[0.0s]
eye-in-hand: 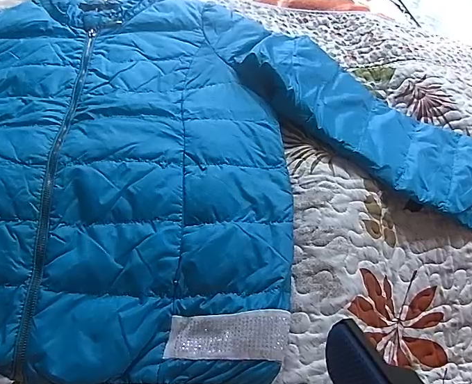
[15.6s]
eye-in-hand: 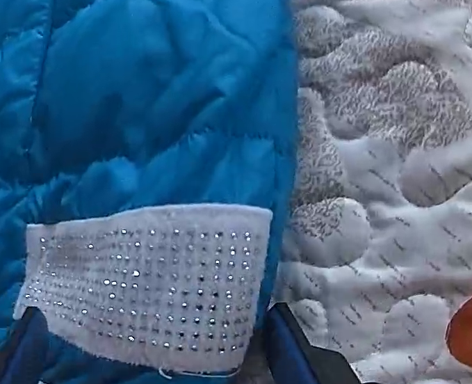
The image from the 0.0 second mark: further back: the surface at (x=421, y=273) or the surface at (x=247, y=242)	the surface at (x=421, y=273)
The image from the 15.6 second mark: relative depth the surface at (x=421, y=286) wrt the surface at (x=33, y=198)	-32 millimetres
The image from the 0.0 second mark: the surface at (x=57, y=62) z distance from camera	495 millimetres
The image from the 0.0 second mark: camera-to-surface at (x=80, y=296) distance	320 millimetres
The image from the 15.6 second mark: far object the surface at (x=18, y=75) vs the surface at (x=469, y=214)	the surface at (x=18, y=75)
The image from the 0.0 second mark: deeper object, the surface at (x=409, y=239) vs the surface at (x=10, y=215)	the surface at (x=409, y=239)
